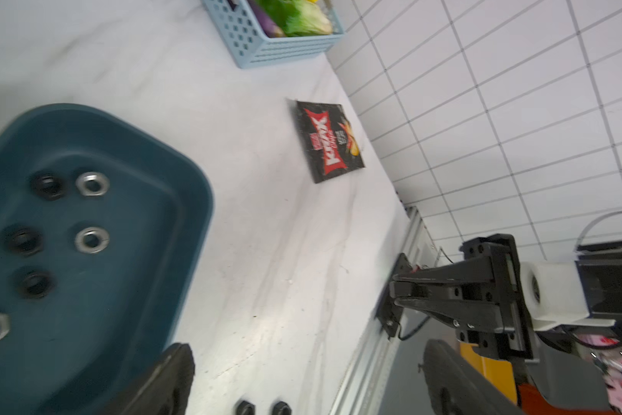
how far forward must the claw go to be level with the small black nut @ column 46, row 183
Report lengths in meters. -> 0.159 m
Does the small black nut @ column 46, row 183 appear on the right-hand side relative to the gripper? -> no
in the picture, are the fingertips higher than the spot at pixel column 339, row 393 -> yes
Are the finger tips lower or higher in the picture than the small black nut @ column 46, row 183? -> lower
